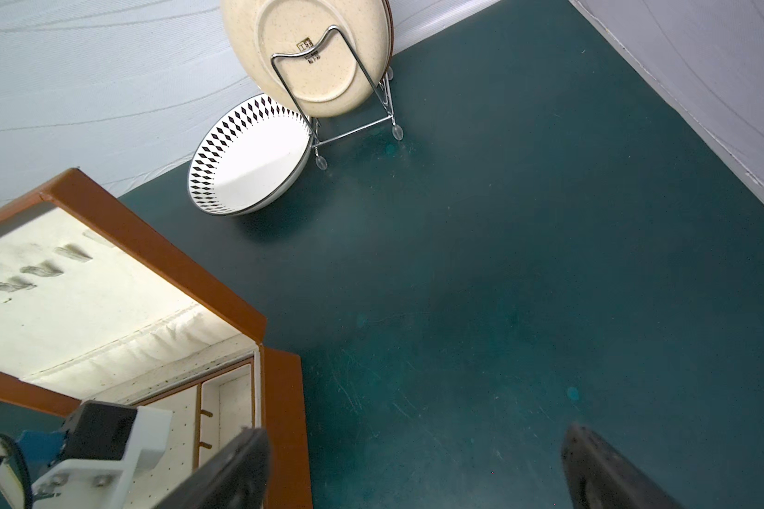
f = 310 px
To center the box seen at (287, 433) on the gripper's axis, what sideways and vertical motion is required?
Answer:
Left 11.5 centimetres; down 16.4 centimetres.
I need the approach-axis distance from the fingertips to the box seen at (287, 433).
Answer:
13.0 centimetres.
